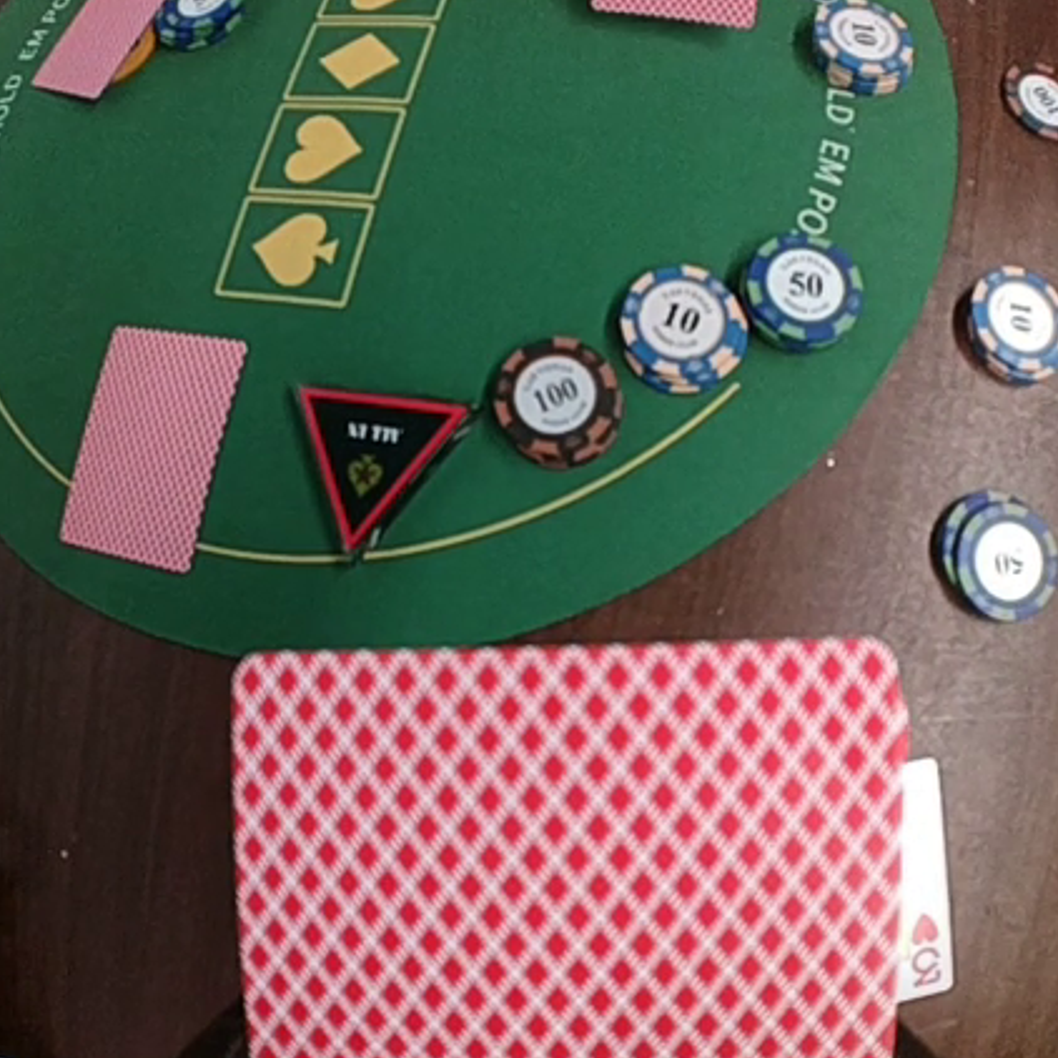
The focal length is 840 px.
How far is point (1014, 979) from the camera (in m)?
0.258
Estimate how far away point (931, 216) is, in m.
0.269
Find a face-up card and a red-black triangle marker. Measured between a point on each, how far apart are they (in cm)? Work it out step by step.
Face-up card: pixel (923, 868), depth ≈ 26.3 cm
Red-black triangle marker: pixel (379, 442), depth ≈ 27.2 cm
Gap across the image ≈ 23.6 cm
Depth gap = 27.2 - 26.3 = 0.9 cm
Total distance = sqrt(gap across the image^2 + depth gap^2) = sqrt(23.6^2 + 0.9^2) = 23.6 cm
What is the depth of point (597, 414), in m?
0.267
